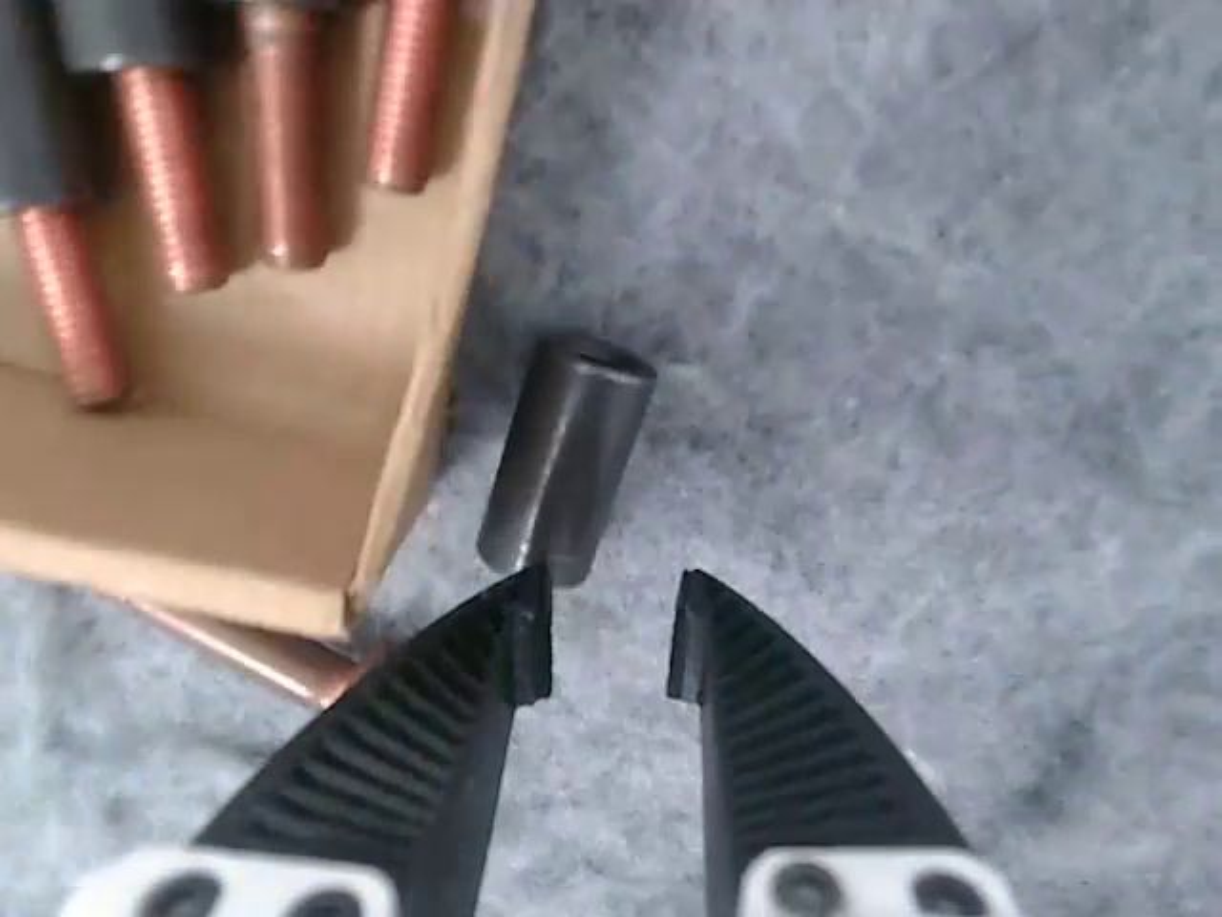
Q1. From the image, estimate how long the bare dark sleeve really is.
[A] 3.6 cm
[B] 1.8 cm
A1. A

Q2. Tell me the width of the bare dark sleeve in the real world.
[A] 16.1 cm
[B] 1.8 cm
[C] 3.8 cm
[D] 7.8 cm
A2. B

Q3. What's the range from the camera to the bare dark sleeve?
[A] 49.2 cm
[B] 25.1 cm
[C] 12.8 cm
[D] 96.3 cm
A3. C

Q4. The bolt is how far from the camera?
[A] 10.1 cm
[B] 14.4 cm
A4. B

